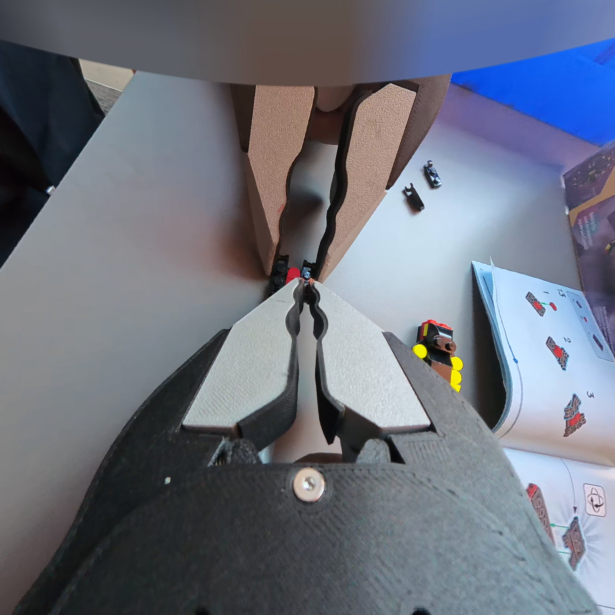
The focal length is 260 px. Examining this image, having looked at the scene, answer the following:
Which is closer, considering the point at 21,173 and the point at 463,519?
the point at 463,519

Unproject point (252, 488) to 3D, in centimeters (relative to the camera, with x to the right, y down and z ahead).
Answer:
(-1.0, 3.4, 4.9)

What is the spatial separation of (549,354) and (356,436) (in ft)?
0.554

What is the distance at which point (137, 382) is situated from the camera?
0.130 meters

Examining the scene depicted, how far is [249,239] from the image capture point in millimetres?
165

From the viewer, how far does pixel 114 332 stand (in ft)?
0.439

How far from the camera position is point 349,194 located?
0.426ft

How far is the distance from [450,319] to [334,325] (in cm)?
11.8

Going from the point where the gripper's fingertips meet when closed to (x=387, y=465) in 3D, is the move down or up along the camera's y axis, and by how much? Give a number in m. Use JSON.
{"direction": "down", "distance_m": 0.047}

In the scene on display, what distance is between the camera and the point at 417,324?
0.563 feet

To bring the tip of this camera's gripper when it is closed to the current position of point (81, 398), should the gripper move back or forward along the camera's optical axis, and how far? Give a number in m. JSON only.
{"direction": "back", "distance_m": 0.029}

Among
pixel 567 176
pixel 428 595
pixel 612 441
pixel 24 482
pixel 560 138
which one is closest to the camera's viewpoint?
pixel 428 595

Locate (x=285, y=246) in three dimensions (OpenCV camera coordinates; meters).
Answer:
(-0.014, -0.040, 0.168)

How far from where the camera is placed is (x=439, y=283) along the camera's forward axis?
0.606 ft

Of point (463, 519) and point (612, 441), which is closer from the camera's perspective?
point (463, 519)

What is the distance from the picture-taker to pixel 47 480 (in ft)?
0.369

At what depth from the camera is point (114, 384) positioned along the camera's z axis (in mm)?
127

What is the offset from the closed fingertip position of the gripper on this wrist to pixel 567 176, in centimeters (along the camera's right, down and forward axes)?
(24.3, -10.9, 8.8)

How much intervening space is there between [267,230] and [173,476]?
0.111 m

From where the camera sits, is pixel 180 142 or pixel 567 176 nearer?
pixel 180 142

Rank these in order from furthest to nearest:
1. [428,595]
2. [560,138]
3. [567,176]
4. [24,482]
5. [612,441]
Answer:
[560,138], [567,176], [612,441], [24,482], [428,595]

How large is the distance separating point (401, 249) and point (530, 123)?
0.227 meters

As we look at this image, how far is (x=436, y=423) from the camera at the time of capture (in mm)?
65

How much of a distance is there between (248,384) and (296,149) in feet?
0.347

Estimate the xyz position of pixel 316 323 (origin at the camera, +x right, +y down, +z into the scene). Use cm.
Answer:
(0.4, 0.7, 11.1)

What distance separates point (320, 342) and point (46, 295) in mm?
145

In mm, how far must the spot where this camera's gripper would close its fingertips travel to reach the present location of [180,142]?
131
